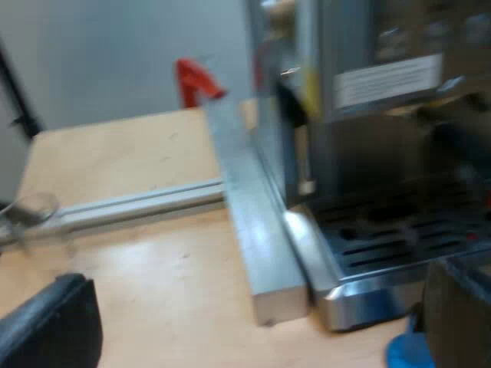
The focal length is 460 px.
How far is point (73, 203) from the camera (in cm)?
63.4
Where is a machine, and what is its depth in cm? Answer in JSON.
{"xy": [372, 134], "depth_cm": 47.7}
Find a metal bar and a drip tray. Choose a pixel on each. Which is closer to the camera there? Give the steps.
Metal bar: pixel (97, 215), depth ≈ 57.1 cm
Drip tray: pixel (365, 247), depth ≈ 45.1 cm
Depths: 45.1 < 57.1
Closer to the camera: drip tray
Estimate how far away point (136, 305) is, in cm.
49.4
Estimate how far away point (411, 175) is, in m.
0.521
